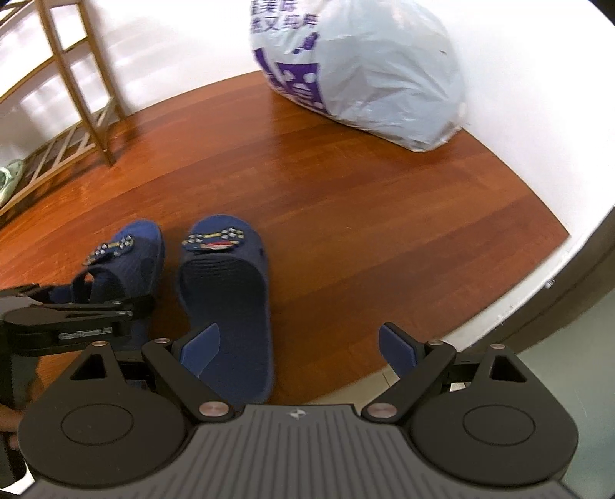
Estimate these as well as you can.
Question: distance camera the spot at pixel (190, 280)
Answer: 22.9 centimeters.

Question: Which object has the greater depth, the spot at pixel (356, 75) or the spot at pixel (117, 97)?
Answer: The spot at pixel (117, 97).

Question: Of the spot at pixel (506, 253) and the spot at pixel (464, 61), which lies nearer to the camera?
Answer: The spot at pixel (506, 253).

